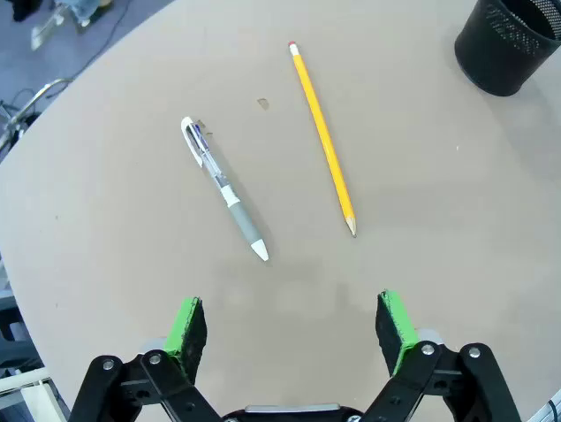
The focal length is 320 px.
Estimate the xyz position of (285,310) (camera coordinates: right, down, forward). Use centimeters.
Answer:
(0.4, 7.7, 24.2)

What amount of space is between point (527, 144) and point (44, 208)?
1.641ft

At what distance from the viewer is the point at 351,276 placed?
238 millimetres

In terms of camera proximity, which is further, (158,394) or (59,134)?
(59,134)

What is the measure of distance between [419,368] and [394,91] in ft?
0.765

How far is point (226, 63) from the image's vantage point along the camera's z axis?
0.279 metres

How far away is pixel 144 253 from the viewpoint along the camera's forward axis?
0.266 m

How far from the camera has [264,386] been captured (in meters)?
0.236

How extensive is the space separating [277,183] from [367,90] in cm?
11.1

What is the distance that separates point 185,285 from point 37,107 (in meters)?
1.976

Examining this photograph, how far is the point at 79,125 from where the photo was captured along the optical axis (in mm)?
299

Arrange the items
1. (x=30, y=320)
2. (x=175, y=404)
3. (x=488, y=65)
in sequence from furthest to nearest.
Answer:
(x=30, y=320) → (x=488, y=65) → (x=175, y=404)

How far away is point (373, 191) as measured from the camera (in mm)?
244

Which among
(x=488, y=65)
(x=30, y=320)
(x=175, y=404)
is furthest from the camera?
(x=30, y=320)

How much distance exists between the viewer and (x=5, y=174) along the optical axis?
31.4cm

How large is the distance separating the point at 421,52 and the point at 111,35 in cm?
181.2

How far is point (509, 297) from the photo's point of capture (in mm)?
214

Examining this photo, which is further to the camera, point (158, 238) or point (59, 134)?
point (59, 134)

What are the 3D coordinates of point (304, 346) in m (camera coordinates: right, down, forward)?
(0.019, 0.106, 0.236)

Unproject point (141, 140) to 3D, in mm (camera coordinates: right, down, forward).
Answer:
(-132, -68, 282)

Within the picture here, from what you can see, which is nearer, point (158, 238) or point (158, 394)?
point (158, 394)

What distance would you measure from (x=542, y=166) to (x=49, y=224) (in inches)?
19.80

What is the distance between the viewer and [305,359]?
0.769 ft
